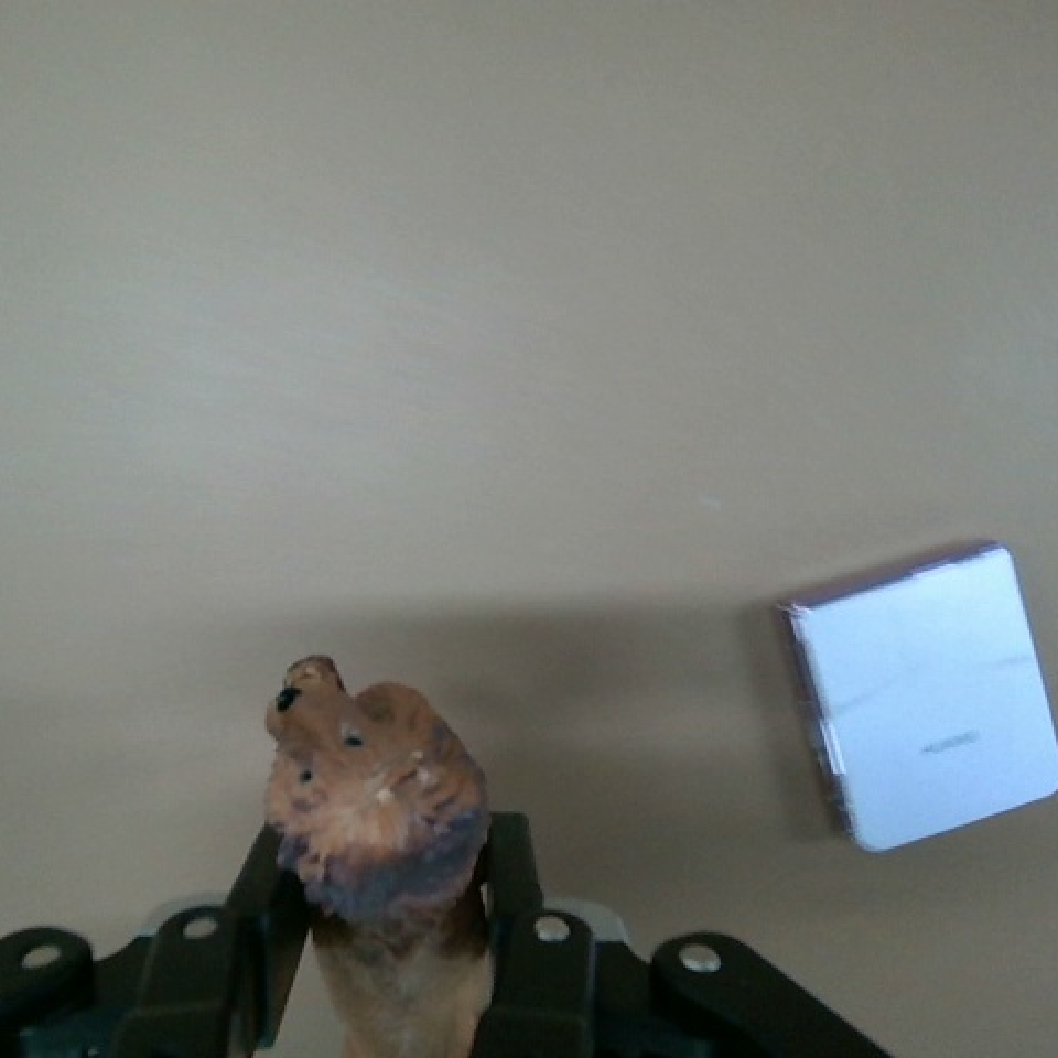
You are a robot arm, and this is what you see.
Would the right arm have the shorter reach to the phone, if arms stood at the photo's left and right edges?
yes
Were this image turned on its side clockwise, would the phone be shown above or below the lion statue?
below
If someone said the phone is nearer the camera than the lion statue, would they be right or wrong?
wrong
